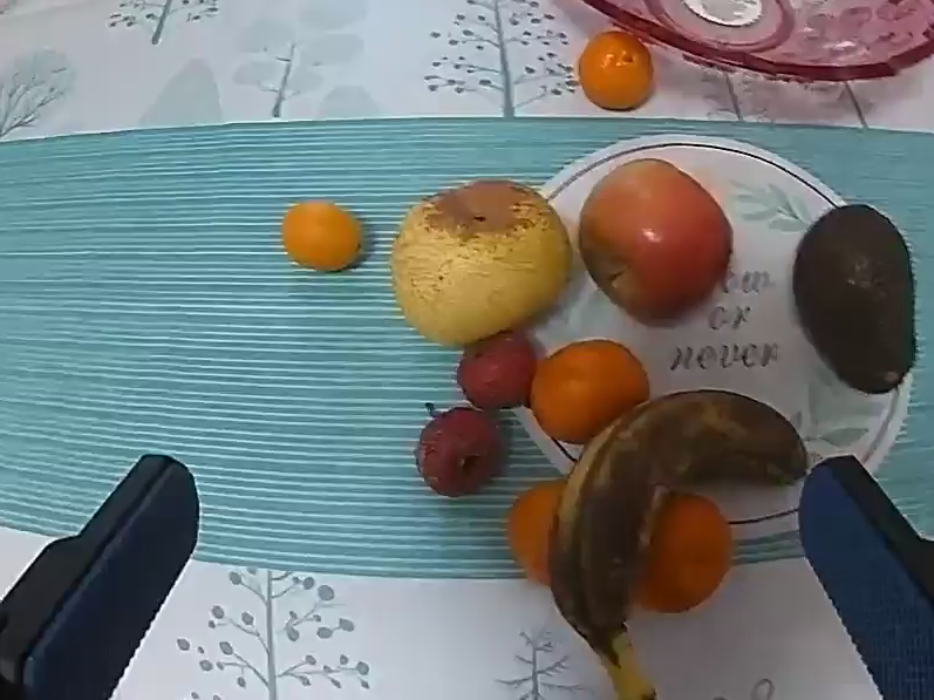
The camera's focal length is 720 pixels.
If a tool must reach the yellow pear located at 478,255 from the side facing the brown banana located at 686,440, is that right or left, from the camera's view?
right
Using top-left origin pixel coordinates, which of the brown banana located at 686,440 or the dark avocado located at 849,260 has the maximum vertical coordinate?
the brown banana
Working up from the photo's lower edge, would the yellow pear located at 478,255 be met sooner than the brown banana located at 686,440?
no
To crop this photo so the yellow pear located at 478,255 stays in but the brown banana located at 686,440 is cut off, which side should I trim from, right or left?
right
